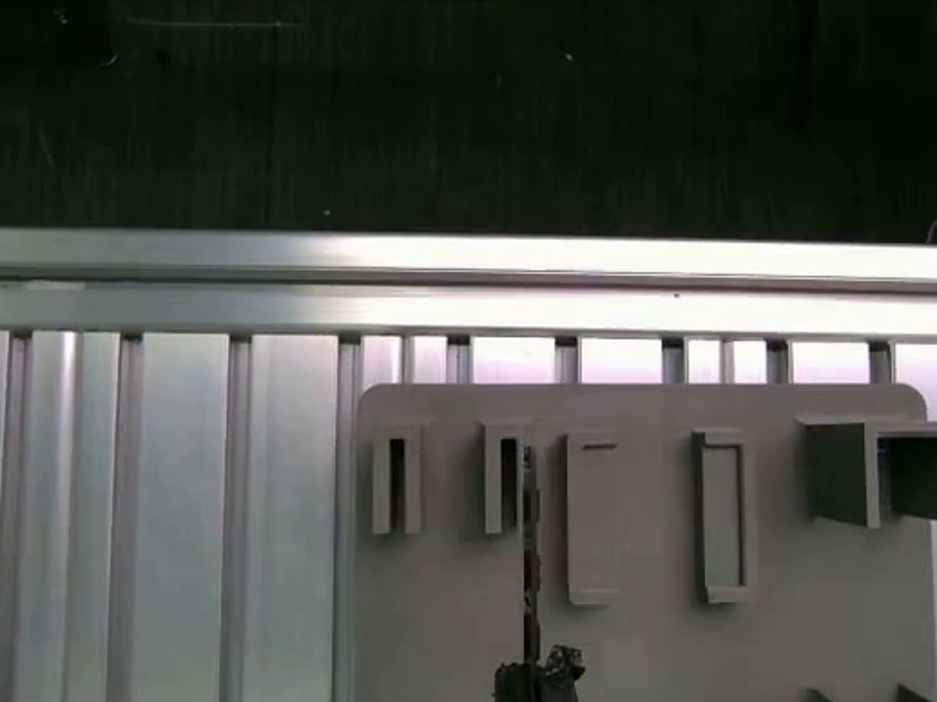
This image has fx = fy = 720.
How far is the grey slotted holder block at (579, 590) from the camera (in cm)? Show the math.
Real size ~ 20.7 cm
Endpoints: (358, 590), (932, 592)
Size in the image = sqrt((932 - 358)**2 + (592 - 590)**2) = 574 px
Depth = focal length * real size / size in the image = 720 * 20.7 / 574 = 26.0 cm
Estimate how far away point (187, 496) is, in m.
0.256
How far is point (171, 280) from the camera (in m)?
0.262
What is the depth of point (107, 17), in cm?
109.3
